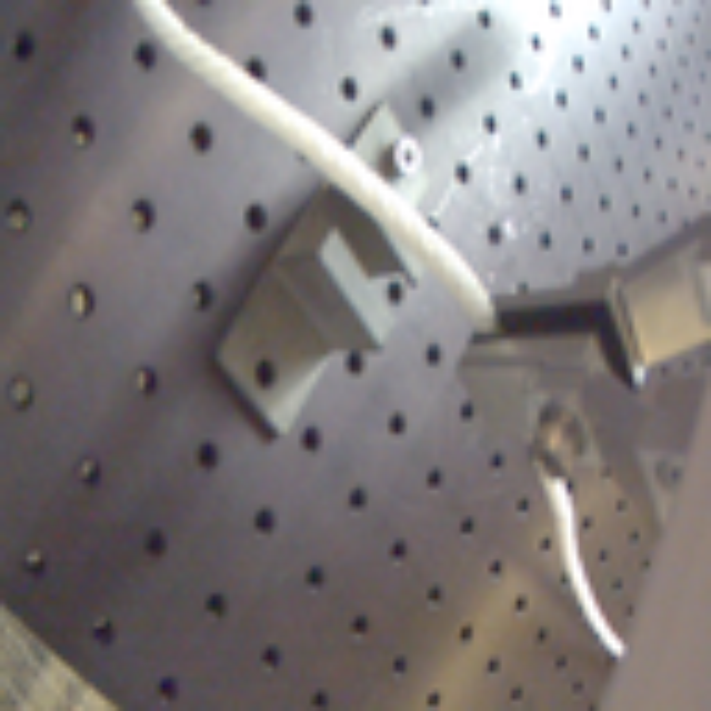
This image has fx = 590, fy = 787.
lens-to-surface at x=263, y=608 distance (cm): 17.4
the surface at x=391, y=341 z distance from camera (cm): 20.0
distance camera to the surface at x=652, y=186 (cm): 30.9
